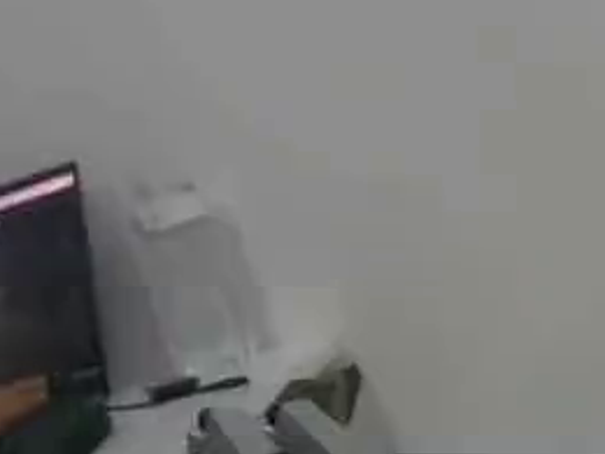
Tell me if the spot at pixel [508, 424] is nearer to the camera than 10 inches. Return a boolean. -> false
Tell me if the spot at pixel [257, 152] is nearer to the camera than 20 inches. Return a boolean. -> false
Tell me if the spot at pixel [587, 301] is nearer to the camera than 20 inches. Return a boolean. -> false
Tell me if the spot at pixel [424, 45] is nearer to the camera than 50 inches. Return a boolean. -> true
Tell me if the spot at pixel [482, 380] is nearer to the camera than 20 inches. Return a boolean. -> false
